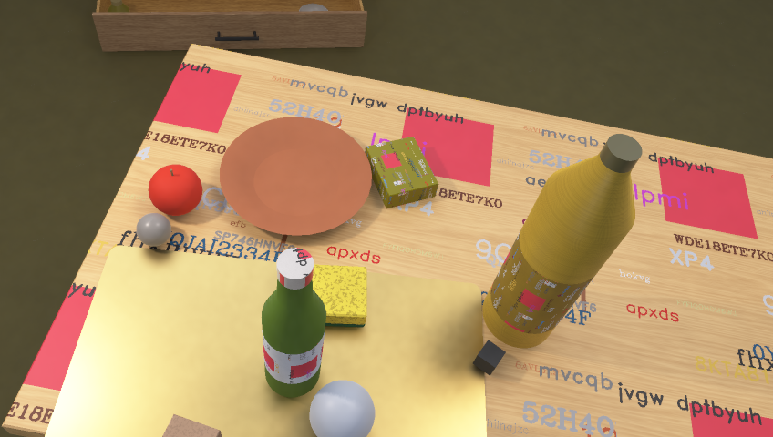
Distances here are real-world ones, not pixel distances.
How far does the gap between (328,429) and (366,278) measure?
0.630ft

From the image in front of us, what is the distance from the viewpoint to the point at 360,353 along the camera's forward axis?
74.5cm

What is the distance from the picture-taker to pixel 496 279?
75.0 cm

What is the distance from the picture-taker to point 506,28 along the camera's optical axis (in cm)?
223.9

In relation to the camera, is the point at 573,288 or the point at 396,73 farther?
the point at 396,73

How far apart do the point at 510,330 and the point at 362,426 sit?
8.32 inches

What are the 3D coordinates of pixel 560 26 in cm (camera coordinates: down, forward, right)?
(-66.7, 228.2, 60.4)

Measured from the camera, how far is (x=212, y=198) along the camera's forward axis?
84.3 cm

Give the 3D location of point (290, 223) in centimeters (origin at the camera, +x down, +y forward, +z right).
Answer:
(0.6, 82.1, -12.0)

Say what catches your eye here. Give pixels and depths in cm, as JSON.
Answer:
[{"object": "block", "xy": [489, 357], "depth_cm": 73.6}, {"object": "box", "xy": [401, 172], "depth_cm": 86.8}]

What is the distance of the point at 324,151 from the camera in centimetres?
90.1

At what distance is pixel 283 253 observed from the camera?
0.539 meters

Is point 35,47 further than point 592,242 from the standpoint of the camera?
Yes

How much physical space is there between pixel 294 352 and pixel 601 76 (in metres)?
1.835

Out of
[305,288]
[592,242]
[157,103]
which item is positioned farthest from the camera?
[157,103]

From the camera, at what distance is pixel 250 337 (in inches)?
29.10

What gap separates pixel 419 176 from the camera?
0.868 metres

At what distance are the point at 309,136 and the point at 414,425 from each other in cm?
41.6
